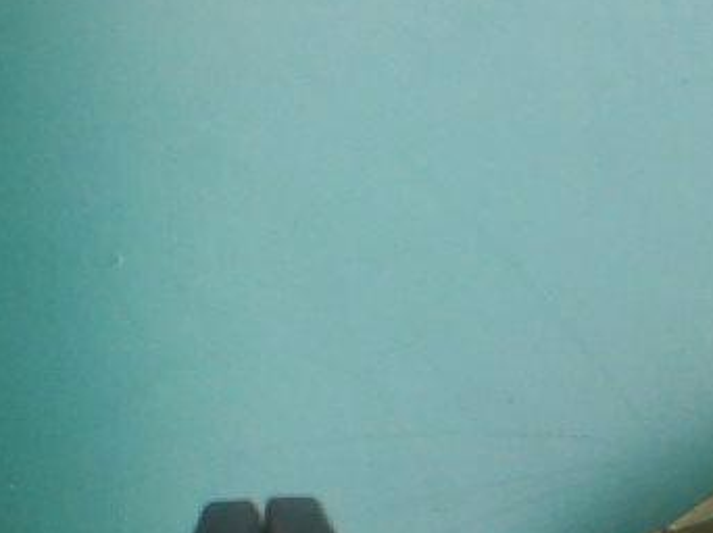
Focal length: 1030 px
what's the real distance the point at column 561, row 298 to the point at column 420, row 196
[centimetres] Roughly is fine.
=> 6
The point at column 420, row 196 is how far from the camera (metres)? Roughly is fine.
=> 0.36
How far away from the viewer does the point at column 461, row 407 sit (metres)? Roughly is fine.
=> 0.34
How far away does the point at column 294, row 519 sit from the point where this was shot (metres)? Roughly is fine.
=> 0.11
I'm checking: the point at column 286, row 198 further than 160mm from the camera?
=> yes
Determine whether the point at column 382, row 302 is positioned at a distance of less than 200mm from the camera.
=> no
